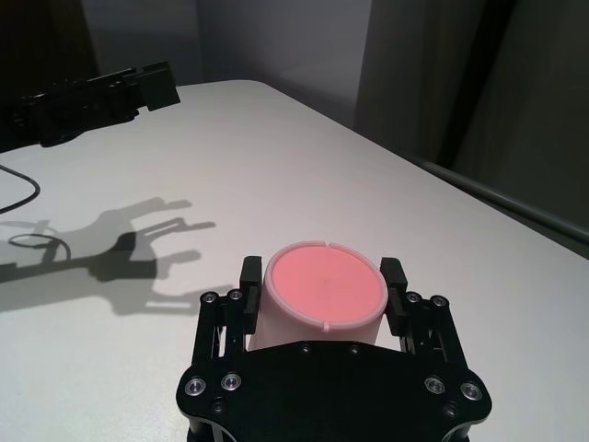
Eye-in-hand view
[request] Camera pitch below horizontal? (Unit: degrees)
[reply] 36°
